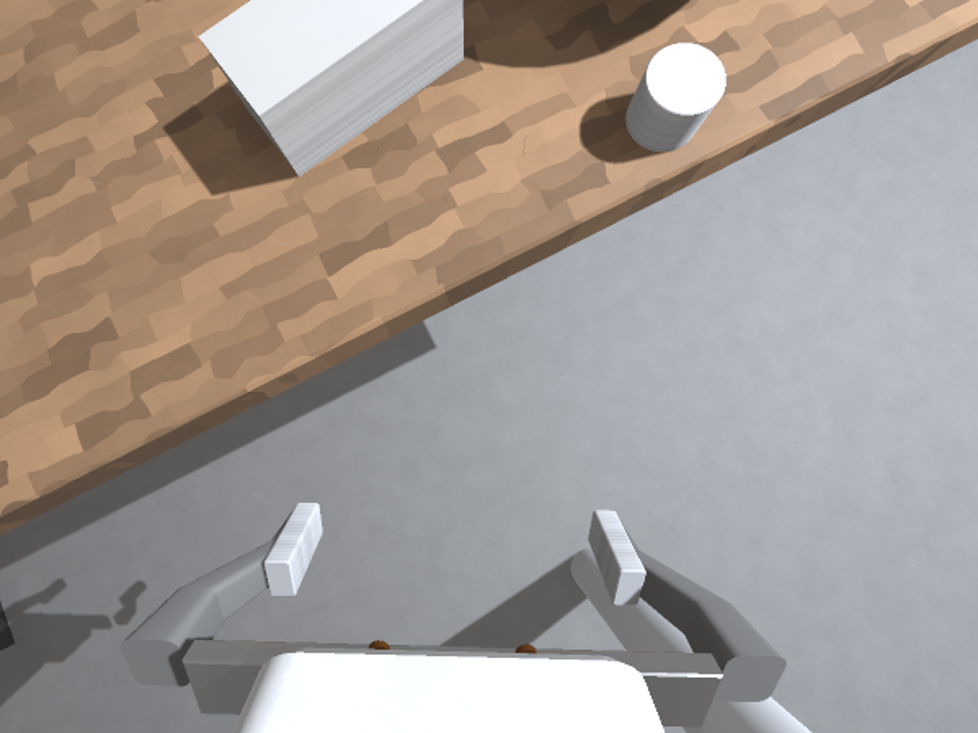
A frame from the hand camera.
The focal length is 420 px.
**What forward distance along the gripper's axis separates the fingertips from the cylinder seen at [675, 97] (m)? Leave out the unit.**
0.104

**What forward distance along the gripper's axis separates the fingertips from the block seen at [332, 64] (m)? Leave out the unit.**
0.095

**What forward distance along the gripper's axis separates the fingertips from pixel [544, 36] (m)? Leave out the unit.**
0.157

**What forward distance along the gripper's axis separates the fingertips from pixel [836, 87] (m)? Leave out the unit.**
0.138

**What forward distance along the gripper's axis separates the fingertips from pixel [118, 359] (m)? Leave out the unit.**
0.074

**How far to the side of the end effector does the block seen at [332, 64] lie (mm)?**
55 left

